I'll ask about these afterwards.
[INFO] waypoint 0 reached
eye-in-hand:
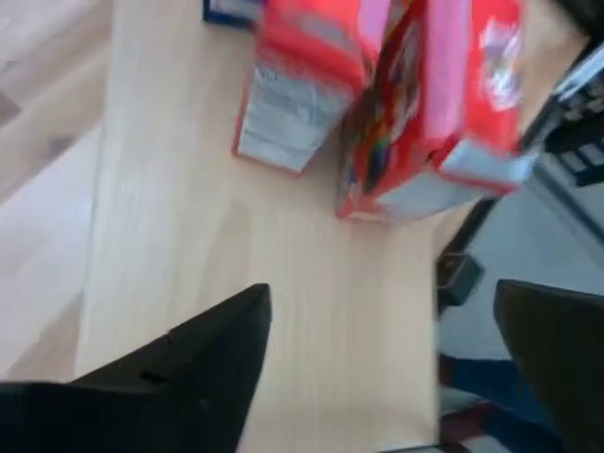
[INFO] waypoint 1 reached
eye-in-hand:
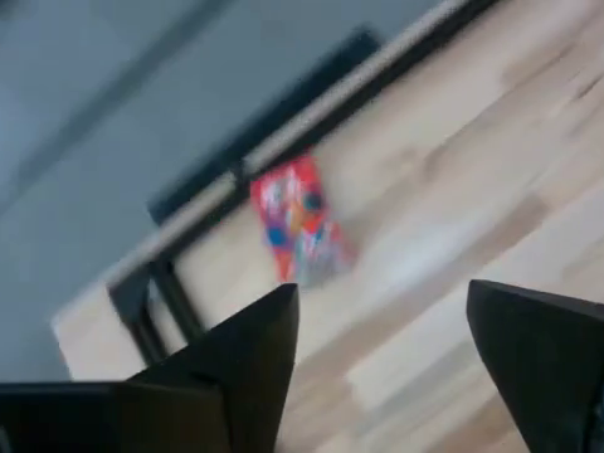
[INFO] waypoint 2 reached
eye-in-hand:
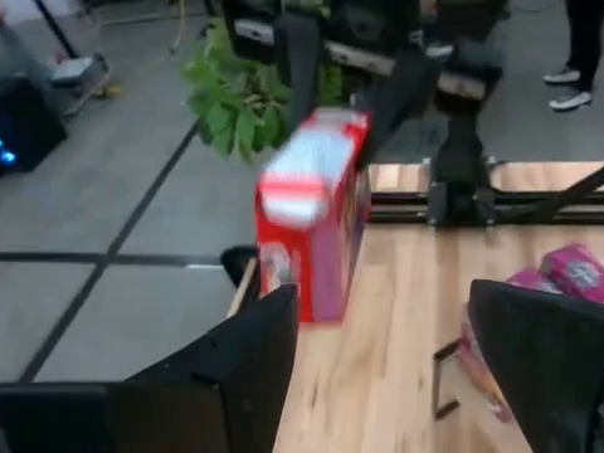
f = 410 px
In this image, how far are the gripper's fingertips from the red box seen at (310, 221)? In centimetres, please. 6.5
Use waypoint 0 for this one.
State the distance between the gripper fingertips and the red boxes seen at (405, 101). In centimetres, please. 8.9
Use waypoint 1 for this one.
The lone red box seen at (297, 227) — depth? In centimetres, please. 42.7
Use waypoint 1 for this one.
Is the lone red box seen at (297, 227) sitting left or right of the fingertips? left
